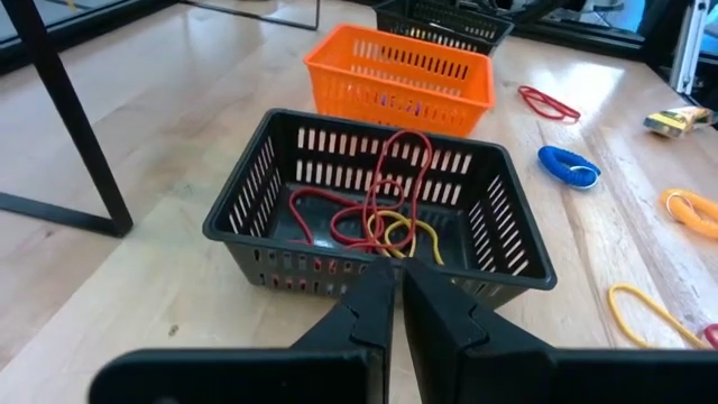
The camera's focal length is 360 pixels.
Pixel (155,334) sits 0.175m from the camera.
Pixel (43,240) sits 0.205m from the camera.
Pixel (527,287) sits 0.161m from the camera.
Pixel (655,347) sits 0.208m from the camera.
